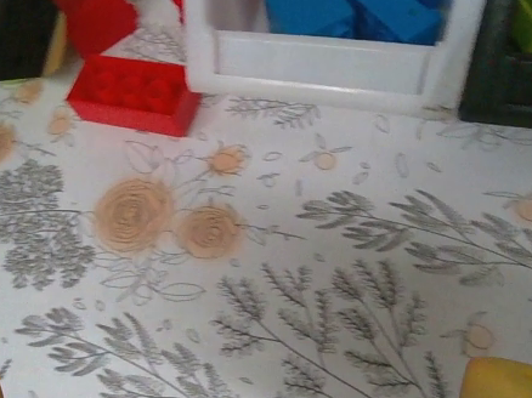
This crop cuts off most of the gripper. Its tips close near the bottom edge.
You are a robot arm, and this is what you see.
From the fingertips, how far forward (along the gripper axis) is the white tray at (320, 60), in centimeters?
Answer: About 14.0 cm.
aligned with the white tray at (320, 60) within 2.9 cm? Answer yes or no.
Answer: no
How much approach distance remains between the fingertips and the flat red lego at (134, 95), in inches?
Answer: Something like 6.8 in.
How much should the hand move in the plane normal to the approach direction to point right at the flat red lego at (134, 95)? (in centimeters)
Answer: It's 4.7 cm left and 2.0 cm up in the gripper's frame.
